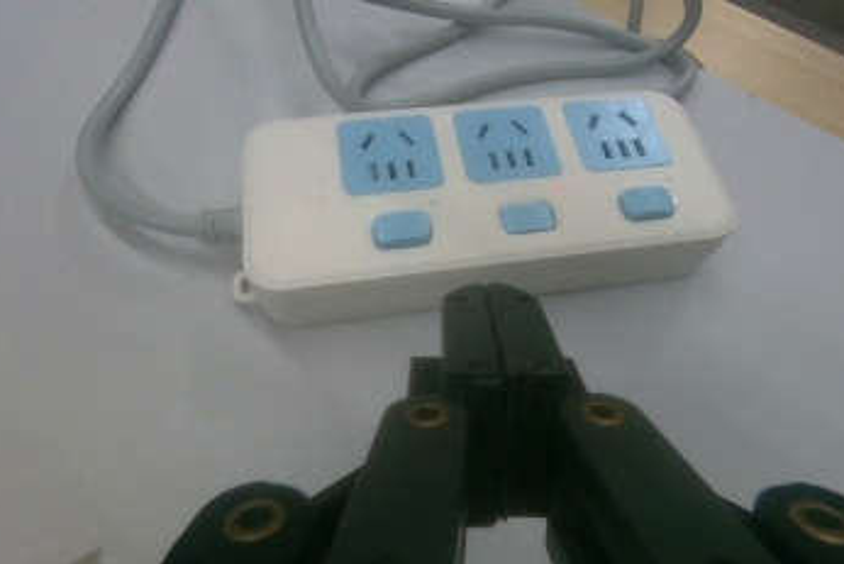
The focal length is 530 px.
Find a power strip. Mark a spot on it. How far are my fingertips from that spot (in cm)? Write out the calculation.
Where the fingertips would meet: pixel (480, 323), depth ~ 11.2 cm
Power strip: pixel (547, 196), depth ~ 18.0 cm
Forward = object depth - fingertip depth = 18.0 - 11.2 = 6.8 cm
Right of the fingertips ~ 2.8 cm
Down from the fingertips ~ -3.9 cm
Straight-line distance = sqrt(forward**2 + right**2 + down**2) = sqrt(6.8**2 + 2.8**2 + (-3.9)**2) = 8.3 cm
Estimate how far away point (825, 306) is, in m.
0.20
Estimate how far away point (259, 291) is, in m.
0.16
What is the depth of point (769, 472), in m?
0.17
